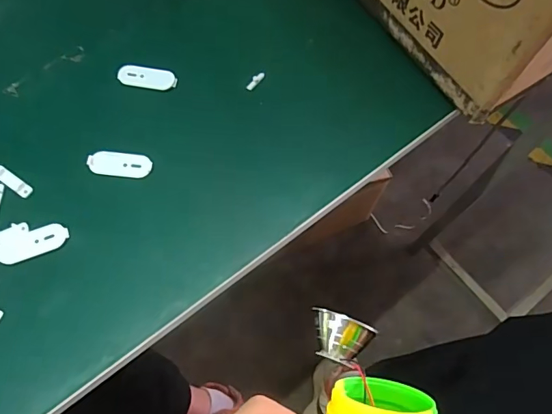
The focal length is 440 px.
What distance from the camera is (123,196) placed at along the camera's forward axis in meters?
0.34

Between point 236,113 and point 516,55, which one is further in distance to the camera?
point 236,113

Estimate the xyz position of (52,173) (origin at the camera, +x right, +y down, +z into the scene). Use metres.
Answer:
(-0.177, -0.026, 0.346)

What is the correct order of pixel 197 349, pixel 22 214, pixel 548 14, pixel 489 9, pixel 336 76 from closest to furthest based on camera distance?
pixel 548 14 → pixel 489 9 → pixel 22 214 → pixel 336 76 → pixel 197 349

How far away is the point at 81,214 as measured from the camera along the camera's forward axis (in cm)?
33.2

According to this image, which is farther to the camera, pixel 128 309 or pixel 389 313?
pixel 389 313

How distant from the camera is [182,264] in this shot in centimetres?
32.6

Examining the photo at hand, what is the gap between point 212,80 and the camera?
0.38 m

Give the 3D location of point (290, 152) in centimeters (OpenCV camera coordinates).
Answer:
(1.1, -4.6, 36.5)

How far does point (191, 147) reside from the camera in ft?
1.18

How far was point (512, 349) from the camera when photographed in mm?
593

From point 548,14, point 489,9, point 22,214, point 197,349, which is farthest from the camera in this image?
point 197,349

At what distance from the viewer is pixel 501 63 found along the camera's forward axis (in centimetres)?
31.0

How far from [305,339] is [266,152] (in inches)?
31.77

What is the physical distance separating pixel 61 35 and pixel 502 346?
0.64 meters

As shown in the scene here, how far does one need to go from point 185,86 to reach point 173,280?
0.17 m

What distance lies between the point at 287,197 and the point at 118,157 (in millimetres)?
139

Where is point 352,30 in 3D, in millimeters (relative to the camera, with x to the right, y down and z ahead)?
(70, -163, 405)

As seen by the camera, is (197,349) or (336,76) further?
(197,349)

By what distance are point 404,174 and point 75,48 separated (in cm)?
94.9

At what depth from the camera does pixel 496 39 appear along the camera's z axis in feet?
0.99

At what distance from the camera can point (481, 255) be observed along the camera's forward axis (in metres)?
1.15

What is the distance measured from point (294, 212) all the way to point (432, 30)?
18.2cm
